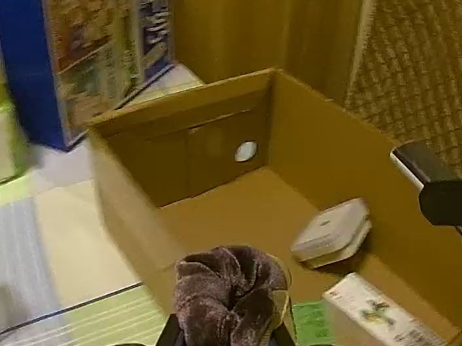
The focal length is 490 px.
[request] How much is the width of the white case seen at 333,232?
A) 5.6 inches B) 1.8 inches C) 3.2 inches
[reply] C) 3.2 inches
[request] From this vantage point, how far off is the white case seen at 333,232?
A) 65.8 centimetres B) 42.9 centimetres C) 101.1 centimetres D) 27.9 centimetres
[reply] B) 42.9 centimetres
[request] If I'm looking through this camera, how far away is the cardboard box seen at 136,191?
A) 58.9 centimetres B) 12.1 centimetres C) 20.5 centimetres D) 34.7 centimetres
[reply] D) 34.7 centimetres
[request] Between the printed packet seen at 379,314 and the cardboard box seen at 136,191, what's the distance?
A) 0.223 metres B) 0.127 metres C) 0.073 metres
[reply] A) 0.223 metres
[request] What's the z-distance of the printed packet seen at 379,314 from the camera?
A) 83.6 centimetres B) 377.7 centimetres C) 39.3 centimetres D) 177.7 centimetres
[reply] C) 39.3 centimetres
